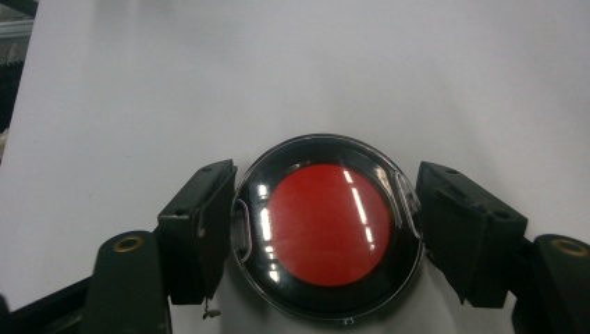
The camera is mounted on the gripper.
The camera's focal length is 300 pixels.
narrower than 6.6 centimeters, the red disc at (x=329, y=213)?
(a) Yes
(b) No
a
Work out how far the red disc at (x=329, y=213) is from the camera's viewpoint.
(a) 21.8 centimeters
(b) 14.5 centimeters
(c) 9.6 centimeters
c
